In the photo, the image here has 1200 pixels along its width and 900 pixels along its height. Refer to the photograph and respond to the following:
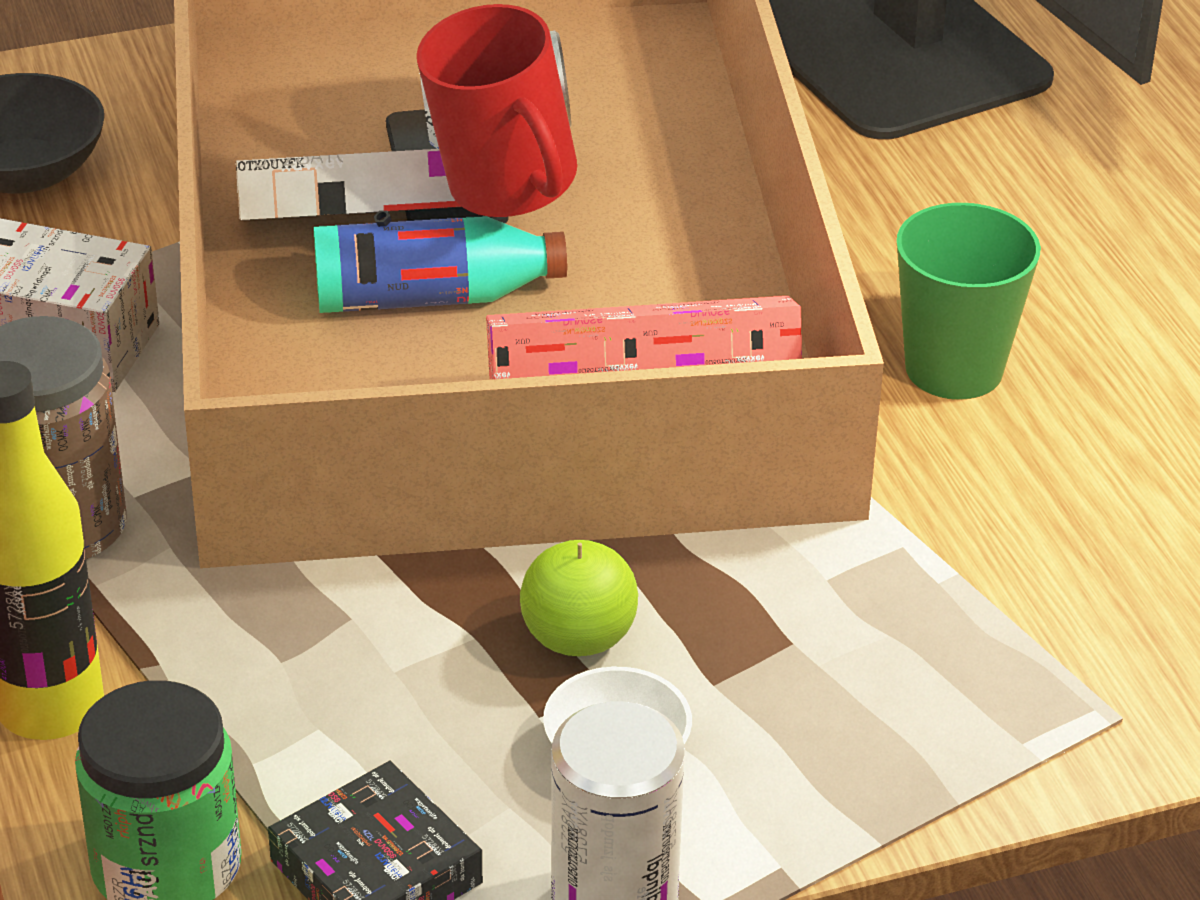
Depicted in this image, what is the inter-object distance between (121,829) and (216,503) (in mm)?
271

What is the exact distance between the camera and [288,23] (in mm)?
2189

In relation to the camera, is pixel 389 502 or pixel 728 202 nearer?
pixel 389 502

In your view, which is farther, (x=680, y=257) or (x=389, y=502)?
(x=680, y=257)

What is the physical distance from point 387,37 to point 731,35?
0.850ft

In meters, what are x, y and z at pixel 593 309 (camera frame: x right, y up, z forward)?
(-0.004, 0.086, 1.797)

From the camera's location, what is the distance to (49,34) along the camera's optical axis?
3517 mm

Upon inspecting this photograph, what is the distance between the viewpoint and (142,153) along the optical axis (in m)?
2.069

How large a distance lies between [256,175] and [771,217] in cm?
35.0

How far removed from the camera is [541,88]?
181.8 cm

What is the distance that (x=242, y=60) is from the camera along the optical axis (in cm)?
215.2

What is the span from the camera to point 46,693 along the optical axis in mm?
1608

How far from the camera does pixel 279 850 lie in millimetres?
1543

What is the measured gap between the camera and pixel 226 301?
6.330 ft

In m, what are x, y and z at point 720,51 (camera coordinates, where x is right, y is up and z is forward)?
(0.089, 0.293, 2.170)

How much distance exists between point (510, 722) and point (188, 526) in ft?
0.834

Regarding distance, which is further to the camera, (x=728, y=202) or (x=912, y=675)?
(x=728, y=202)

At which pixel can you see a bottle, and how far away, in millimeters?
(429, 263), 1890 millimeters
